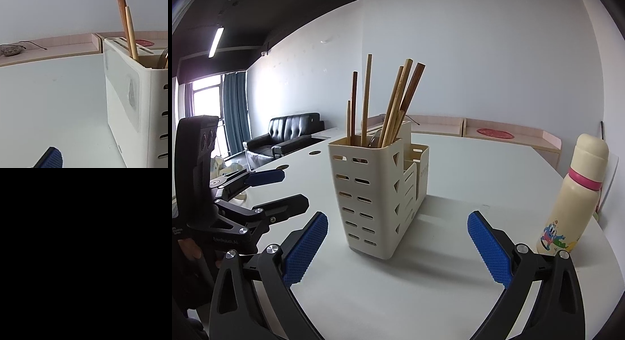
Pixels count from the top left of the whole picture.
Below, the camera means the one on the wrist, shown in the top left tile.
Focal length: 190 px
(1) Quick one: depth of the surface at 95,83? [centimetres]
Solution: 66.3
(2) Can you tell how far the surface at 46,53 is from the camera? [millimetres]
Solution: 1346
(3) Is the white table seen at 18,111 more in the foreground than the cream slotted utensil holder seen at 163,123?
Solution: No.
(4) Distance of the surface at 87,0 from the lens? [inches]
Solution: 58.9
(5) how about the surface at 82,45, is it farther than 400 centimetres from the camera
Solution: No.
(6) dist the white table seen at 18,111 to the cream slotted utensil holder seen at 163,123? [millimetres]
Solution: 450
